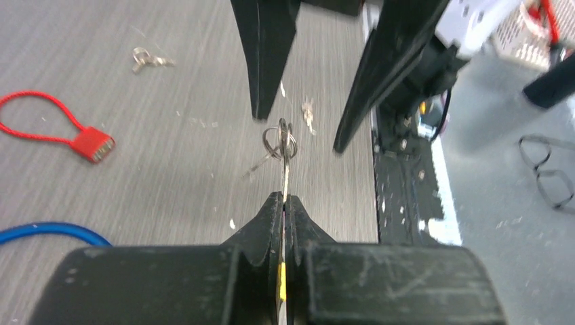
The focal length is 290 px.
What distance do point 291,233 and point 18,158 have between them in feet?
1.248

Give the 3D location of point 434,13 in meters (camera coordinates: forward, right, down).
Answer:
(0.107, 0.054, -0.056)

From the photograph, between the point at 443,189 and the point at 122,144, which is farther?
the point at 443,189

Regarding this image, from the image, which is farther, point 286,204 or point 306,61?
point 306,61

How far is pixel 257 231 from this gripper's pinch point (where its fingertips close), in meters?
0.056

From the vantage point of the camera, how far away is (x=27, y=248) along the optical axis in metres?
0.286

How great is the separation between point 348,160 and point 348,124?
0.289m

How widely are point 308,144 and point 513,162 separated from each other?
38.7 centimetres

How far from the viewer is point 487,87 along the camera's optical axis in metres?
0.617

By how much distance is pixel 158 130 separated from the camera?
38.1cm

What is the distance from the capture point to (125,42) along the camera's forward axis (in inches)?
17.09

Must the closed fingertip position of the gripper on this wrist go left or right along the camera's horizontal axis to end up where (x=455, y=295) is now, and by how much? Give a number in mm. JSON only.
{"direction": "right", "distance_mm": 21}

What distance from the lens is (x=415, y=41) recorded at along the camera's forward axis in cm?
11.9

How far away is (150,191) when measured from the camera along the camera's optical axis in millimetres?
342

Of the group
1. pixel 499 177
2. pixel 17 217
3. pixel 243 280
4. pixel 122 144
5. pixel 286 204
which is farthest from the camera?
pixel 499 177

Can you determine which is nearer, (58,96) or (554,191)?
(58,96)

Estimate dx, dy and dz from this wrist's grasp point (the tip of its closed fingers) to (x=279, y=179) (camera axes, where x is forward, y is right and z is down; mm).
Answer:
(244, -7, 4)

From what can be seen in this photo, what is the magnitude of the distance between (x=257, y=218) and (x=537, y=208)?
22.50 inches

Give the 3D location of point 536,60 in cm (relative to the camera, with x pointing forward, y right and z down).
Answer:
(67.7, 58.2, -24.0)

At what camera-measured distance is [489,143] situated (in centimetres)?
53.1

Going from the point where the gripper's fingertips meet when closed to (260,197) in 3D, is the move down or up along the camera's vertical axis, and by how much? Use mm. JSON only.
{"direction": "down", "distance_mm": 25}

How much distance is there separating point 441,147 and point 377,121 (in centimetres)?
12.2

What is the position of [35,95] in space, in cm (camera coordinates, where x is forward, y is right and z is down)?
(36.0, -31.3, -8.5)

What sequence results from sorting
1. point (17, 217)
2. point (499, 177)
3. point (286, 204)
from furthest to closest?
point (499, 177)
point (17, 217)
point (286, 204)

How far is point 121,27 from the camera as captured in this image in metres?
0.446

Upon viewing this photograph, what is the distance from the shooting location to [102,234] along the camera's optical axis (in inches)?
12.15
